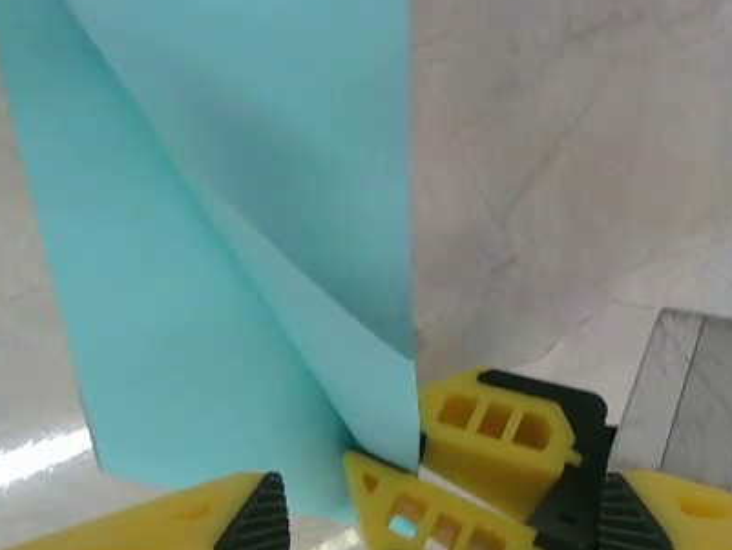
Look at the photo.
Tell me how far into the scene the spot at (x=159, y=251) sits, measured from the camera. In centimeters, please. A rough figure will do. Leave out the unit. 16
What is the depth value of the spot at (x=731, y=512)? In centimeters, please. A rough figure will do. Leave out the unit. 7
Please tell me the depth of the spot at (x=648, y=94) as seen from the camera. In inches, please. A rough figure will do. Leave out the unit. 11
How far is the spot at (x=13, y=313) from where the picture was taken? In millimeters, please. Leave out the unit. 148
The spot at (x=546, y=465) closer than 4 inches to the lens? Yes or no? No
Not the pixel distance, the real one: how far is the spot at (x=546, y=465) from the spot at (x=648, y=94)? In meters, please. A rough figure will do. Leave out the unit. 0.17
